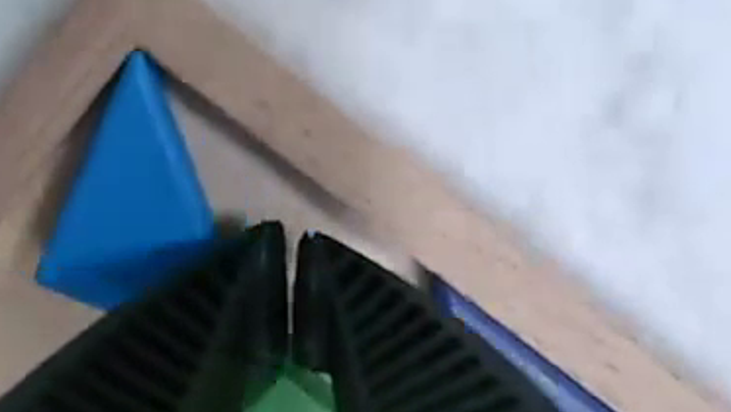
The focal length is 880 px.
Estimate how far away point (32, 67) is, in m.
0.116
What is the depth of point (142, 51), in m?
0.114
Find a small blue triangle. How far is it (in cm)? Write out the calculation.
Location: (136, 220)
Edges: (82, 164), (212, 219)
Size in pixels = sqrt((212 - 82)^2 + (219 - 164)^2) = 141 px
Actual size ≈ 1.8 cm
Depth = focal length * actual size / size in pixels = 880 * 1.8 / 141 = 11.2 cm
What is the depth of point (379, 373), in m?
0.094
